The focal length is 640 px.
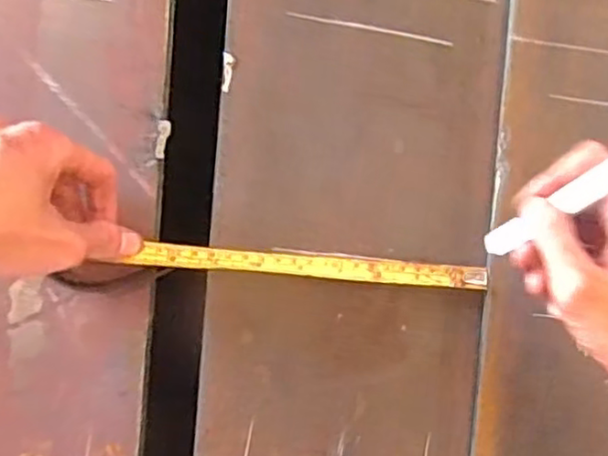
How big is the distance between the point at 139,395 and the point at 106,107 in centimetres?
18.2

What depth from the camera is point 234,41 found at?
45.2 cm

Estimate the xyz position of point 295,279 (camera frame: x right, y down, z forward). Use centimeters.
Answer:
(-0.3, 3.5, 43.0)

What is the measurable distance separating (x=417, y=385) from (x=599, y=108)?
228 millimetres

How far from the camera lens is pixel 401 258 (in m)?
0.432

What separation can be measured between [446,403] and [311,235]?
5.74 inches

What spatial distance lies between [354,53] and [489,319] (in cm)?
19.7

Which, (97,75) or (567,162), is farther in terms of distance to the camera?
(97,75)

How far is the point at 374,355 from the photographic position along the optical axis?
0.428 meters

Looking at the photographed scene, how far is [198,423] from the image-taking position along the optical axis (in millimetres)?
426

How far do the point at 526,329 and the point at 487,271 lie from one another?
48 millimetres

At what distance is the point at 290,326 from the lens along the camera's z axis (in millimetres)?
429

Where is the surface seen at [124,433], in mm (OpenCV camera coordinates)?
(-111, 133, 430)

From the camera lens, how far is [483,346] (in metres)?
0.419

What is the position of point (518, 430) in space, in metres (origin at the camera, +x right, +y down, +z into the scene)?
(0.147, 0.139, 0.409)

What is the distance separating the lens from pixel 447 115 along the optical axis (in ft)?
1.457

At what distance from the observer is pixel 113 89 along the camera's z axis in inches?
18.08

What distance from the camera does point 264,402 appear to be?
1.397ft

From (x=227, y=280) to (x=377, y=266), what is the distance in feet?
0.314
